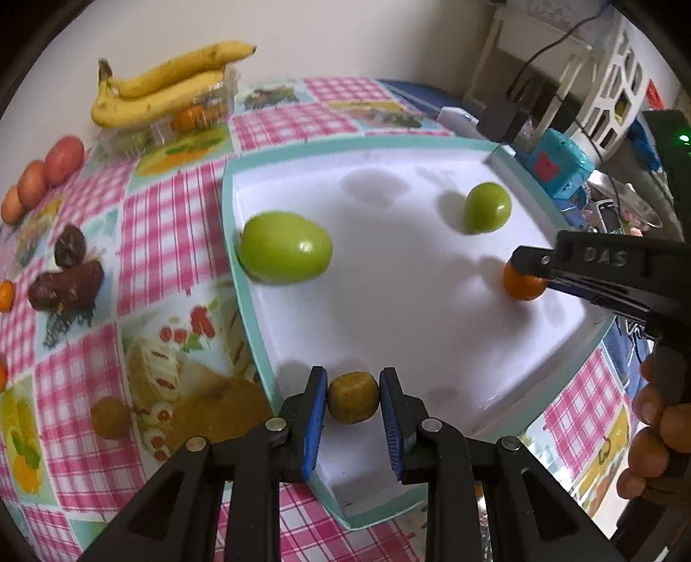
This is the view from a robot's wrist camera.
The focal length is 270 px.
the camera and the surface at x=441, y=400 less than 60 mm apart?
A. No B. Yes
A
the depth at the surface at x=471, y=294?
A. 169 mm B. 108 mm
A
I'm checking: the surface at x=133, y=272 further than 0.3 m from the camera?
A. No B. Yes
A
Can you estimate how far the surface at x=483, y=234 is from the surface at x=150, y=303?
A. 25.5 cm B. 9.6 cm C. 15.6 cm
A
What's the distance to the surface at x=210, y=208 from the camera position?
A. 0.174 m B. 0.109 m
A
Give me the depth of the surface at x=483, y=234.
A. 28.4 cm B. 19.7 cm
B
